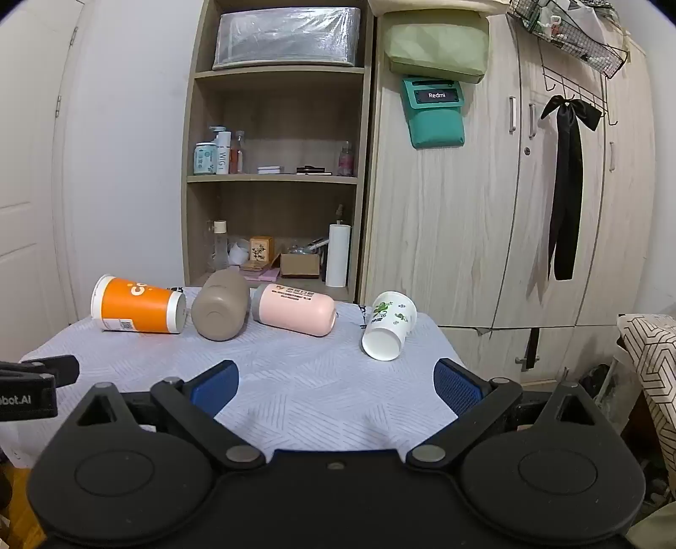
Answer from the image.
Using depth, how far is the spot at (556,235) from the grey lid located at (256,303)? 728 mm
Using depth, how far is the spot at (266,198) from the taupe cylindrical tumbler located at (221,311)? 752 mm
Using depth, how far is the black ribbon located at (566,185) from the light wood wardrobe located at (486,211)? 236 mm
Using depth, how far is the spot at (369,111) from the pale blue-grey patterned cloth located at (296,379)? 696 mm
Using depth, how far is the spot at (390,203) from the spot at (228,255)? 586 mm
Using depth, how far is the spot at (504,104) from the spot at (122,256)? 1568 mm
